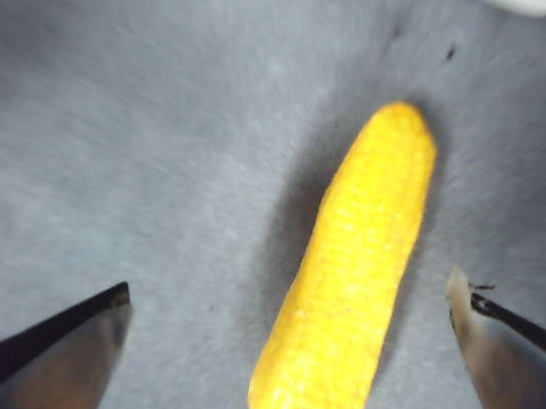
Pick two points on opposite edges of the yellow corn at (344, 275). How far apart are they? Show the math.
True size: about 3.6 cm
Opposite edges: (303, 260), (396, 294)
Apparent size = sqrt((396 - 303)^2 + (294 - 260)^2) = 99 px
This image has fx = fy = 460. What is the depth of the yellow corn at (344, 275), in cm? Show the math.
Depth = focal length * true size / apparent size = 460 * 3.6 / 99 = 16.7 cm
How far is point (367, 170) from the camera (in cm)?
17.0
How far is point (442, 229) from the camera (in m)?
0.193
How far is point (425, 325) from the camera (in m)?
0.192
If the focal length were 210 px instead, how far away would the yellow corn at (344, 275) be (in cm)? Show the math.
Depth = focal length * true size / apparent size = 210 * 3.6 / 99 = 7.6 cm
